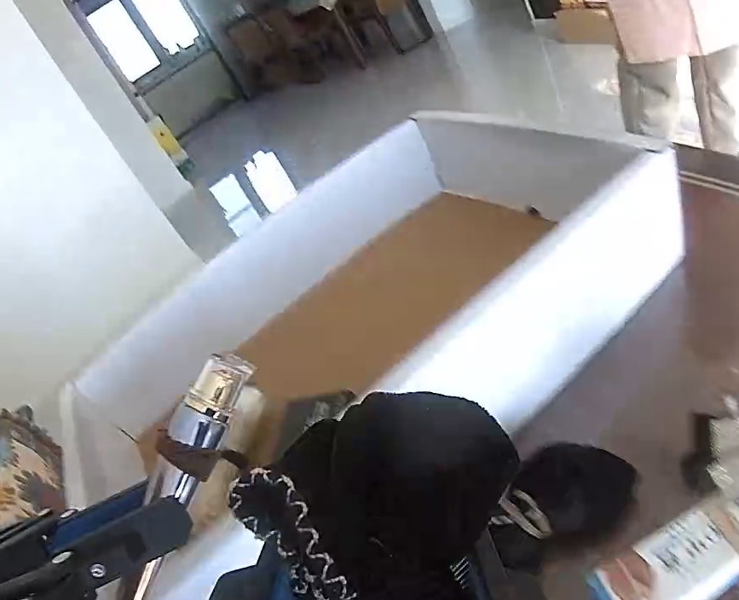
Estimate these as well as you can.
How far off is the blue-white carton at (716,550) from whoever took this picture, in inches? 7.3 in
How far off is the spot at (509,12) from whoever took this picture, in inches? 158.2 in
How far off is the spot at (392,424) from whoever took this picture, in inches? 4.2 in
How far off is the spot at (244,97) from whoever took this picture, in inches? 190.6 in
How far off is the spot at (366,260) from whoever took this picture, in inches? 22.8 in
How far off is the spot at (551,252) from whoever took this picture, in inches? 11.4 in
